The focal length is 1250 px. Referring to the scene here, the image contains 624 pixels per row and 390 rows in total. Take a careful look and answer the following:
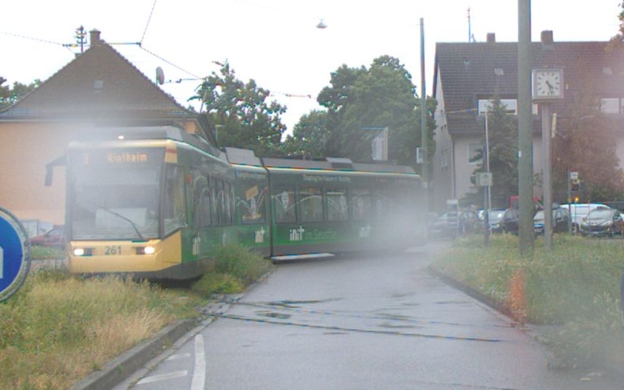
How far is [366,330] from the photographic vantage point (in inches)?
646

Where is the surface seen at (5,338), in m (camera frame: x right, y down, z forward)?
(-3.04, 1.36, 12.69)

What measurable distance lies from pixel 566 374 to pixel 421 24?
5944cm

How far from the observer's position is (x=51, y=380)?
1050cm

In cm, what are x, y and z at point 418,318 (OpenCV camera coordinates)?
(154, 169, 1788)

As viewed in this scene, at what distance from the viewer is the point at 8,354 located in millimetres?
11233

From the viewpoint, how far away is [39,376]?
10.7 meters

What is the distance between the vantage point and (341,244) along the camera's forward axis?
43.9 meters

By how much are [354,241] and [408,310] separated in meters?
25.4

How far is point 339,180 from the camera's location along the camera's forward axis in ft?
144

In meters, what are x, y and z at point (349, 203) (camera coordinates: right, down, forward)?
(1.34, 0.27, 44.53)

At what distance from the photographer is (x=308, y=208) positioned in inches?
1645

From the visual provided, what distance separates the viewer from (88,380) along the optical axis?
423 inches

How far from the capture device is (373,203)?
46.1 metres
